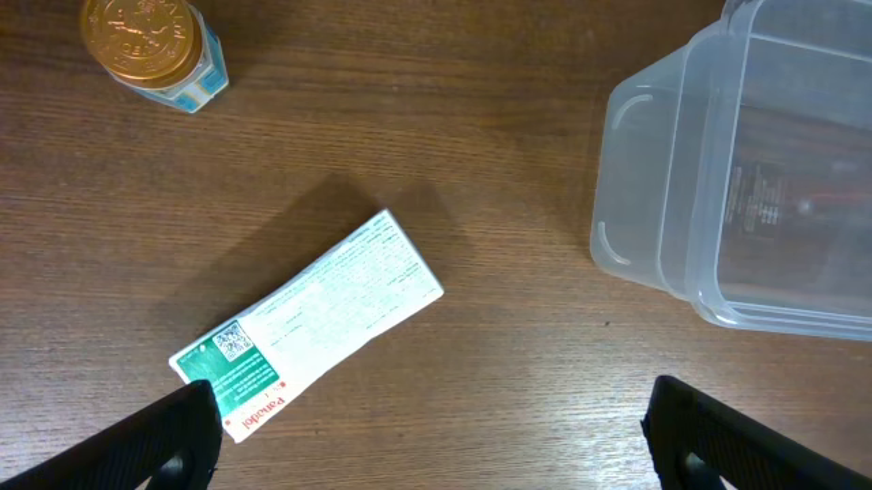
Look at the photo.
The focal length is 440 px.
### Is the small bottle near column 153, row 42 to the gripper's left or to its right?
left

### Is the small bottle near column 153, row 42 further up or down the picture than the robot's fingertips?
up

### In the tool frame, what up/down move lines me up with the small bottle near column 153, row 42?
up by 6.9 cm

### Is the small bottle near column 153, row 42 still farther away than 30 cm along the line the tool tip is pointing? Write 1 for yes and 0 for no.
0

